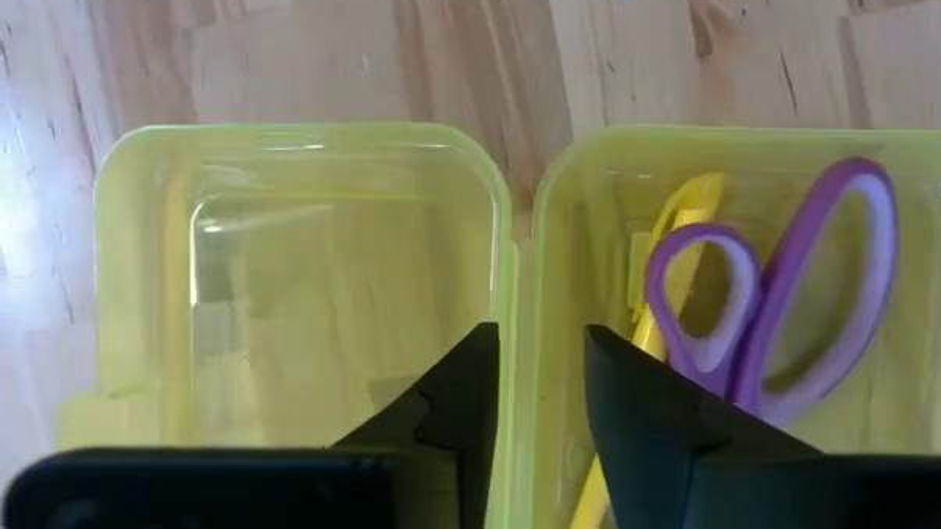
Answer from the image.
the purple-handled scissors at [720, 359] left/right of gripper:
right
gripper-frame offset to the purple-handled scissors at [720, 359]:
2.3 inches to the right, then 1.0 inches down, then 1.6 inches forward
